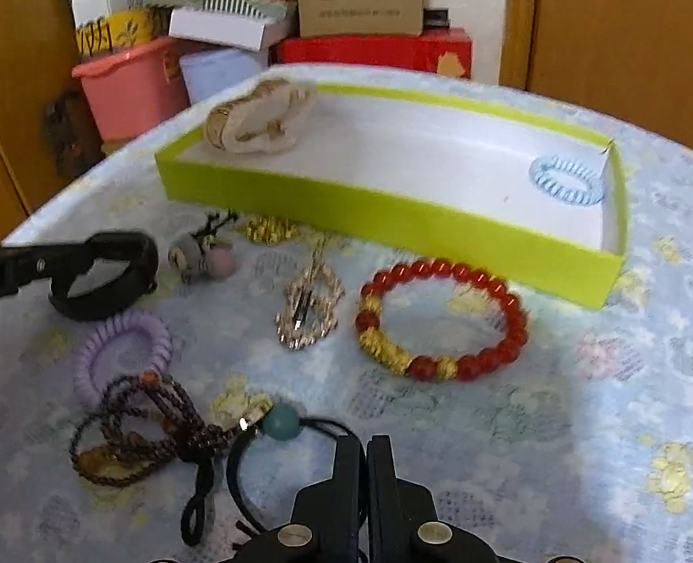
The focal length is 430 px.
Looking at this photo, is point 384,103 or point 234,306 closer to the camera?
point 234,306

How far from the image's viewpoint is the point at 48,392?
16.3cm

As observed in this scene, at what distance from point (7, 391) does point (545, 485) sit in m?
0.25

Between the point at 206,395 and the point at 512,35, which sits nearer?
the point at 206,395

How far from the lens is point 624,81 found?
0.79m

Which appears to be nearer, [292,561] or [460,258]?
[292,561]

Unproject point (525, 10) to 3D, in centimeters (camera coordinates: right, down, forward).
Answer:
(38.6, -62.7, 76.6)

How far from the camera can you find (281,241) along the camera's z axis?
227 mm

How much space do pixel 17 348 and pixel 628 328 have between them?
1.034 feet

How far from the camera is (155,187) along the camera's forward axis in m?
0.29

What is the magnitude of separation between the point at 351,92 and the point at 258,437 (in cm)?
28.2

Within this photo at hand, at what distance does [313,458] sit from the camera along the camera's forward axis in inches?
5.41

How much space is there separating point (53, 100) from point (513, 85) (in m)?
1.04

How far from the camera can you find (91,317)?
0.621 feet

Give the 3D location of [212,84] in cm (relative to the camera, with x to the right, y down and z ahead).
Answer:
(-26.6, -40.1, 77.1)

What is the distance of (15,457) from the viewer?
0.14 m

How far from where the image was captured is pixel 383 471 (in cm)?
9.3
